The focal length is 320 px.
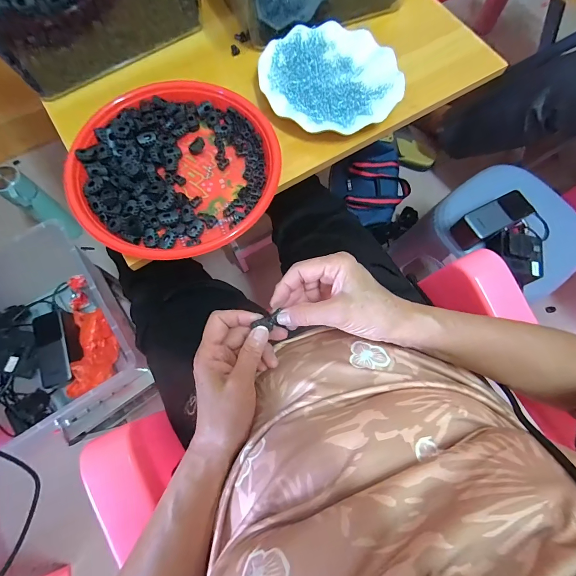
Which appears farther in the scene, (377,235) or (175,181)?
(377,235)

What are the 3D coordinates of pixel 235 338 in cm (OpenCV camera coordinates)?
(-5.1, 5.0, 31.3)

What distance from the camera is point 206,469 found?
0.870 feet

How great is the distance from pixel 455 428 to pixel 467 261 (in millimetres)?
202

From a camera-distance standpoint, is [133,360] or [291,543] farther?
[133,360]

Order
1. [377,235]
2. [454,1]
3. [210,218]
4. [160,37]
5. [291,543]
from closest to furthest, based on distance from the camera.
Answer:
[291,543] → [210,218] → [160,37] → [377,235] → [454,1]

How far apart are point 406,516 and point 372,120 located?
1.344 feet

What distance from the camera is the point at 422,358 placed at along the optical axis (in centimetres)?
31.0

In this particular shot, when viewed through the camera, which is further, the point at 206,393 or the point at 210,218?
the point at 210,218

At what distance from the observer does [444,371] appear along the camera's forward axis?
0.303 meters

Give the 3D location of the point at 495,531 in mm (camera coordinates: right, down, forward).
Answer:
(111, 131, 171)

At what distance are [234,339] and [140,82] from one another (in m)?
0.402

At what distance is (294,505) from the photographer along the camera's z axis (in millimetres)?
230

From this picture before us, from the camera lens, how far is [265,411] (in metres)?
0.297

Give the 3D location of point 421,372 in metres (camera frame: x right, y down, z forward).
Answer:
(0.128, 0.081, 0.305)

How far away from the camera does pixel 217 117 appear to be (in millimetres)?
413

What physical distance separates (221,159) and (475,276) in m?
0.330

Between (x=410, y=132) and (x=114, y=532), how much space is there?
3.722 ft

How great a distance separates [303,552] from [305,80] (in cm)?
49.2

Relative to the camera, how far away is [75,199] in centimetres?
35.4

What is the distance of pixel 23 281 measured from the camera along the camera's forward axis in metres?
0.752

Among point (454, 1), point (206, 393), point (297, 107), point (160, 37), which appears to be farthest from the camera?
point (454, 1)

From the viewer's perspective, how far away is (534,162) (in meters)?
0.962
